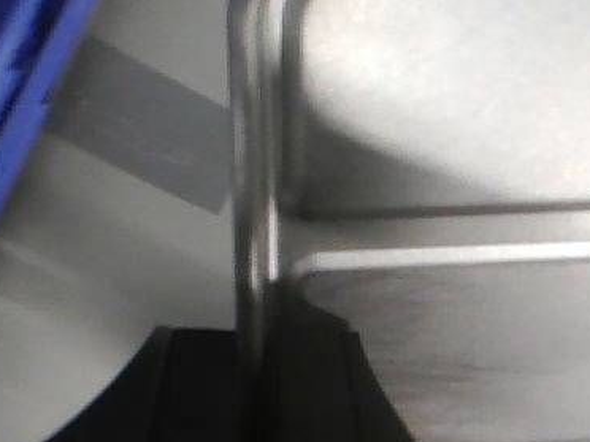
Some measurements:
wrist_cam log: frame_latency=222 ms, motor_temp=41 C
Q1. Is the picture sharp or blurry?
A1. The picture is blurry, with soft edges and little fine detail.

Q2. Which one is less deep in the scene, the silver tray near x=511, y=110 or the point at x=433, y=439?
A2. The silver tray near x=511, y=110 is nearer the lens.

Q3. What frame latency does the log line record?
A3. The log line records a frame latency of 222 ms.

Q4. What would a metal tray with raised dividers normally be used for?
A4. It is normally used for holding food or small items in separate sections.

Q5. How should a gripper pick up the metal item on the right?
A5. It should grip the raised rim firmly and keep the item level as it lifts.

